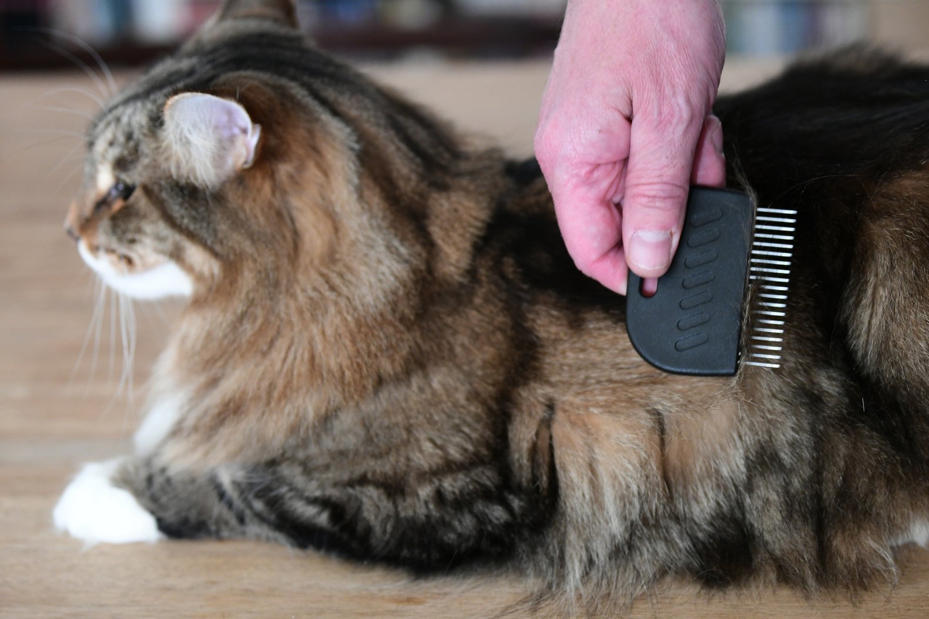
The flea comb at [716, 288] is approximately 6 cm in width.
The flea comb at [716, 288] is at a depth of 44 cm.
